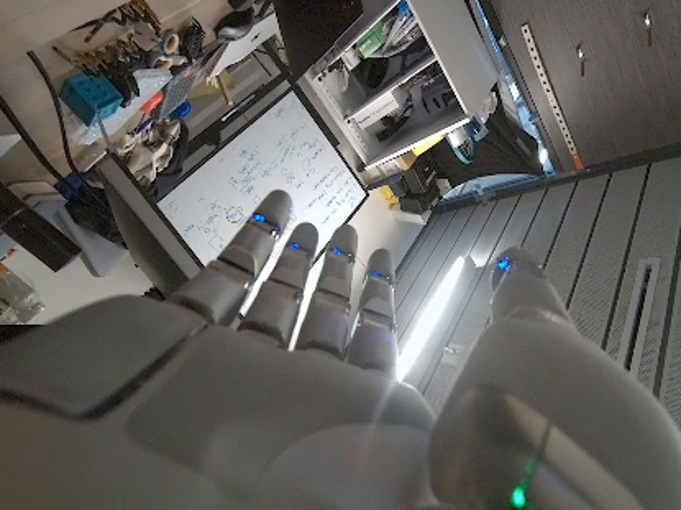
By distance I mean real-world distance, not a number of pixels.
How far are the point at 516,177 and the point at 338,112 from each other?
1.374 meters

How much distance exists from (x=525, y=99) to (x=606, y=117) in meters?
0.484

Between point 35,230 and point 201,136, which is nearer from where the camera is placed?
point 35,230

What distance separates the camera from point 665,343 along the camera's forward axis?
4.140ft

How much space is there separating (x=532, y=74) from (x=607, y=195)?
2.700ft

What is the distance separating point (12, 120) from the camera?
1.748 ft

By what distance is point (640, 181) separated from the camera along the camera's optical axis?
1867 mm

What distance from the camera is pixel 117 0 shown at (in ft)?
1.482

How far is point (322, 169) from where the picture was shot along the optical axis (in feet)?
7.766

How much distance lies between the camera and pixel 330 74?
2502mm

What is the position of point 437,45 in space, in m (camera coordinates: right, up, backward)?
(0.527, 1.040, -1.919)

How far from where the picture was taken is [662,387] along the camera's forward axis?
117.8 cm

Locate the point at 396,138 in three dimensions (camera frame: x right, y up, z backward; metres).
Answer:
(0.409, 0.765, -2.573)

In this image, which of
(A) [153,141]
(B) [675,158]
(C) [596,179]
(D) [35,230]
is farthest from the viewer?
(C) [596,179]

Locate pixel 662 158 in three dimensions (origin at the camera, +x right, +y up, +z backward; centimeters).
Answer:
(185.8, 51.9, -187.7)

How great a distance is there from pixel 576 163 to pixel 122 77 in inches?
99.84

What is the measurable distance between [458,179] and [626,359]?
5.619 ft

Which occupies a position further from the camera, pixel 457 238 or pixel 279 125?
pixel 457 238

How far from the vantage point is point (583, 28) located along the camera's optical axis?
1.831 m

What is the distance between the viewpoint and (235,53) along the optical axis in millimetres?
1209

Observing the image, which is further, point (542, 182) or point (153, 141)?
point (542, 182)

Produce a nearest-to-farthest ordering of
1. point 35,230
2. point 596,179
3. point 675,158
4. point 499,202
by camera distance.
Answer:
point 35,230, point 675,158, point 596,179, point 499,202

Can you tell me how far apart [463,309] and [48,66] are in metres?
2.057
